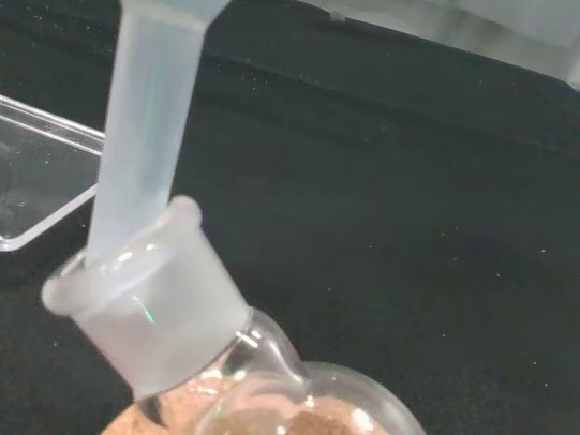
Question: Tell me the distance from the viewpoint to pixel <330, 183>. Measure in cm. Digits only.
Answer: 32.9

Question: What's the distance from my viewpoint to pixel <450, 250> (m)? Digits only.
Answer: 0.300

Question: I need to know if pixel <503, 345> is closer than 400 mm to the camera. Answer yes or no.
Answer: yes

